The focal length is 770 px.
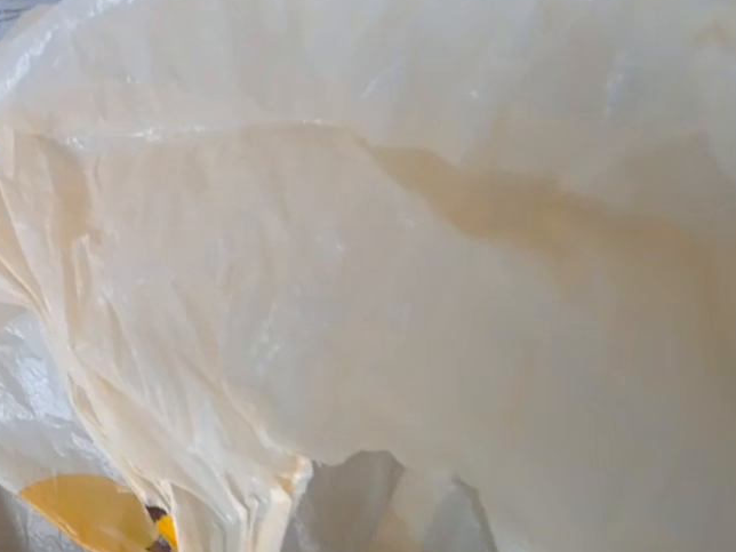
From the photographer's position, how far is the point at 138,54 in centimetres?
14.1

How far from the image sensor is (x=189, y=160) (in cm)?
15.1

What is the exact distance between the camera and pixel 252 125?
0.494 ft

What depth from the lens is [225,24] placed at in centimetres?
13.9

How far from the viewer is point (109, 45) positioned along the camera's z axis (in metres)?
0.140

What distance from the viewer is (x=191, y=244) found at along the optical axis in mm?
149

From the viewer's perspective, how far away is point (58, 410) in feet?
0.725

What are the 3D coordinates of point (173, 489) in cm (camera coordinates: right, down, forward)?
(-4.0, 4.2, 15.8)

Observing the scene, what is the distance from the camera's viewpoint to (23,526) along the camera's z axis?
0.786 ft

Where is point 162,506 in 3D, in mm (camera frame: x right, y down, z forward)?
(-43, 46, 161)

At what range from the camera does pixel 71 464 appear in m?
0.220
